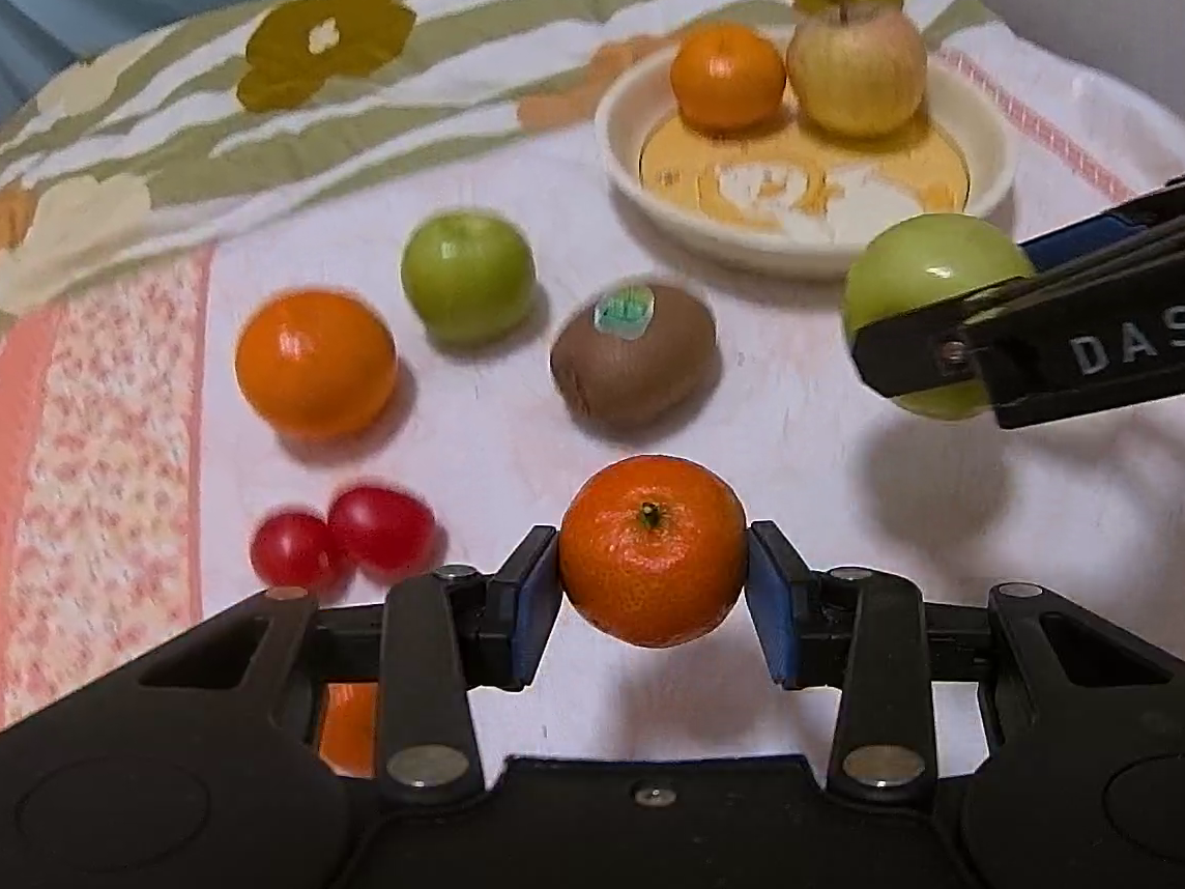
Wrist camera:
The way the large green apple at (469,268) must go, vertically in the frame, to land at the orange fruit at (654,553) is down.
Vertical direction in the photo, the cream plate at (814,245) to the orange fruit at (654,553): down.
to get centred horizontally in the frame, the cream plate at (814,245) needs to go left.
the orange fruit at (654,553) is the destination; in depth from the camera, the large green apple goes closer
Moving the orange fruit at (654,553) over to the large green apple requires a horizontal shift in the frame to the left.
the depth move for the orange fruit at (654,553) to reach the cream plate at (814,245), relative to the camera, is farther
